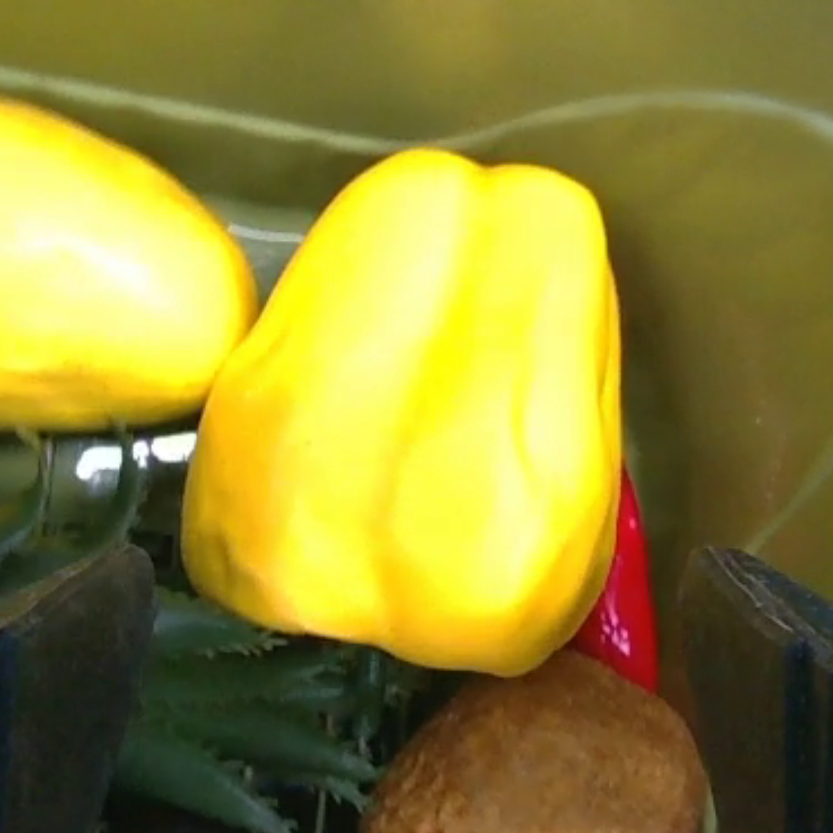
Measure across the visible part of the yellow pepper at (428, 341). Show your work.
Physical span ≈ 7.8 cm
Opposite edges: (378, 647), (459, 157)
Span in the image = √((459 - 378)² + (647 - 157)²) = 497 px
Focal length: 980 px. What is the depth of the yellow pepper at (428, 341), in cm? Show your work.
Depth = focal length · physical span / span in the image = 980 · 7.8 / 497 = 15.4 cm
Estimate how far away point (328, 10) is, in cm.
15.6
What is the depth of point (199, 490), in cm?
14.9
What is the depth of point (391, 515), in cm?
14.0
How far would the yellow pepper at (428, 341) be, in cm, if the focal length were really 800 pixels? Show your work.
Depth = focal length · physical span / span in the image = 800 · 7.8 / 497 = 12.6 cm
